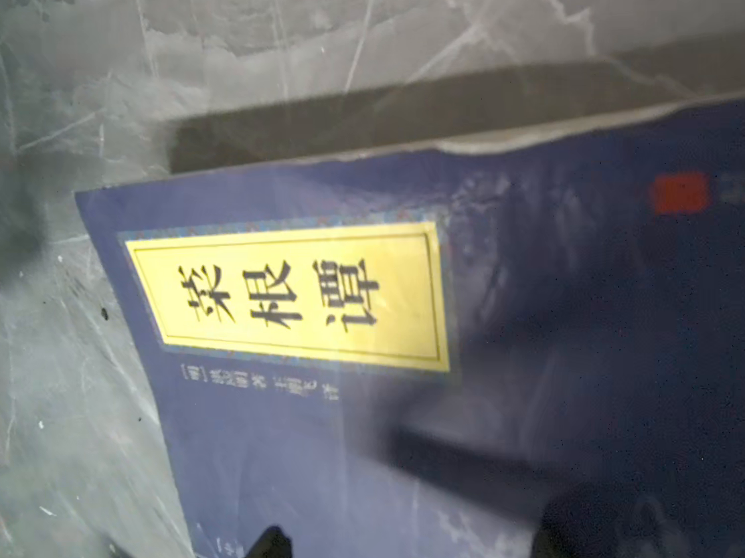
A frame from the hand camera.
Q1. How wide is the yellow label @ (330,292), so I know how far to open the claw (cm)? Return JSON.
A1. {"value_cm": 3.0}

